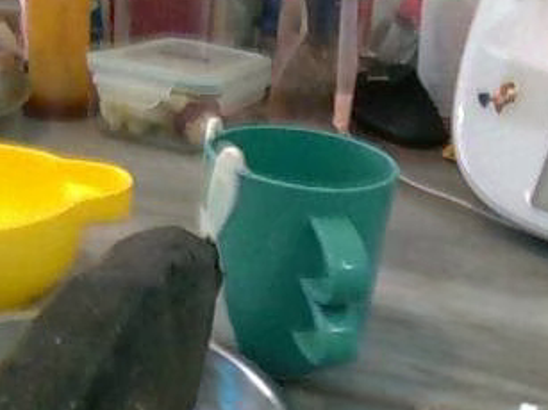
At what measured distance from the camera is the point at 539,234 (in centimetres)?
46.5

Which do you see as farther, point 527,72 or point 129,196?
point 527,72

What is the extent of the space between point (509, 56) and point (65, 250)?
350 millimetres

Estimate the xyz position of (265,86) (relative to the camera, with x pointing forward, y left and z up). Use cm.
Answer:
(65.5, 0.7, 10.5)

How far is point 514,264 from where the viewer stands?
1.494 feet

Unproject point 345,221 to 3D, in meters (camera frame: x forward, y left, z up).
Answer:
(0.269, -0.027, -0.006)

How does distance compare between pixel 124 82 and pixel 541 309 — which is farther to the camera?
pixel 124 82

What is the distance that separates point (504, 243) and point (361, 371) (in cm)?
20.6

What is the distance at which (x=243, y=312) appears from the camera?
0.294m

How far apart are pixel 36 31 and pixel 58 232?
325 millimetres

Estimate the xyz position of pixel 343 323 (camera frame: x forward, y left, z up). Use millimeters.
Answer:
(264, -26, -44)

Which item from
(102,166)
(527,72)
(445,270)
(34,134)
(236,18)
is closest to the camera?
(102,166)

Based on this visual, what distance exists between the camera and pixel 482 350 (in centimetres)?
35.4

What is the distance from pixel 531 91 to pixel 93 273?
475mm

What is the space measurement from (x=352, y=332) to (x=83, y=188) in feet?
0.575

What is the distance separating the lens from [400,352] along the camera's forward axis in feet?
1.133

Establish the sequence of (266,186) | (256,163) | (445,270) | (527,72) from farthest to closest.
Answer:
1. (527,72)
2. (445,270)
3. (256,163)
4. (266,186)

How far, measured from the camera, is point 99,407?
6.6 cm

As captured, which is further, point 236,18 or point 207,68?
point 236,18

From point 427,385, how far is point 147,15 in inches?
19.77

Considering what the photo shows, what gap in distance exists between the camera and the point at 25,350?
6.9 centimetres

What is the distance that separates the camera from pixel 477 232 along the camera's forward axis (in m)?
0.499

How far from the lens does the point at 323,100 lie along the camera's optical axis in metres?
0.650
